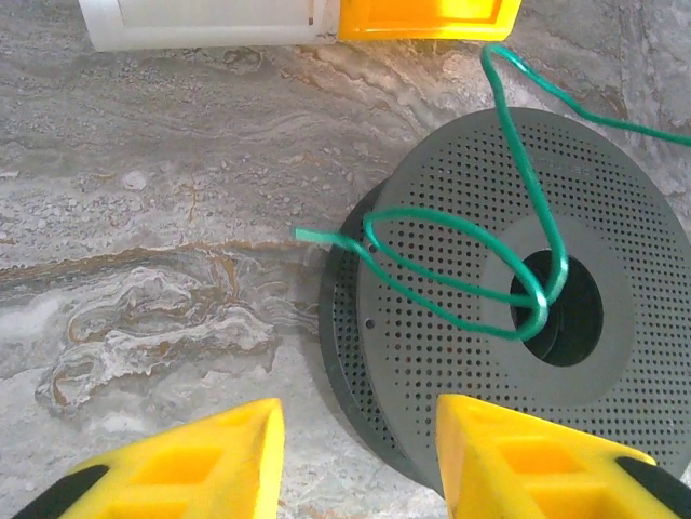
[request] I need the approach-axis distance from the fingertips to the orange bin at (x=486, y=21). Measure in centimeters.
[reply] 23.3 centimeters.
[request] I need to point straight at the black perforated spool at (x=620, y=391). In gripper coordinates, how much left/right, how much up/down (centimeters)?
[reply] To center the black perforated spool at (x=620, y=391) on the tool axis, the gripper moves 12.4 centimeters right and 6.8 centimeters down.
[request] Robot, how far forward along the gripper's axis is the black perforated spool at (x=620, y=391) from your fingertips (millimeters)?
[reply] The black perforated spool at (x=620, y=391) is 83 millimeters ahead.
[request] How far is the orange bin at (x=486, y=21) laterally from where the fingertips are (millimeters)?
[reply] My estimate is 81 millimeters right.
